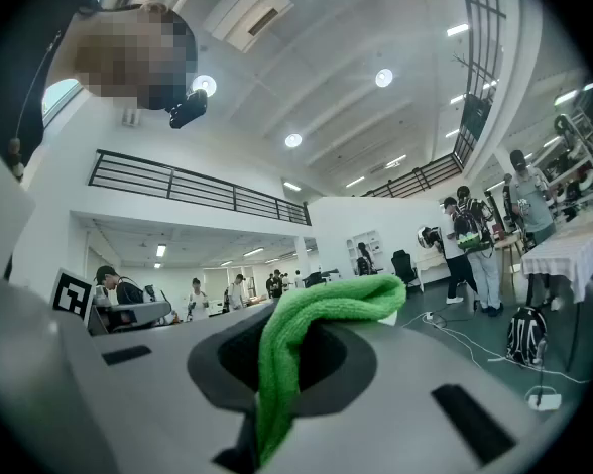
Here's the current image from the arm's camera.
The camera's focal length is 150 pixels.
How far away does the spot at pixel (328, 231) sit from the point where this was shot in feet? 15.2 feet
How far away does the spot at pixel (353, 219) sit from the point where this was shot in feet? 13.8 feet
How far away does the spot at pixel (399, 285) sit from the point where this was shot in feet? 0.3 feet
How far away does the spot at pixel (202, 180) sit from the point where this was shot in feet? 9.1 feet
How far away does the spot at pixel (264, 168) sit from the point where this was shot in feet? 14.6 feet
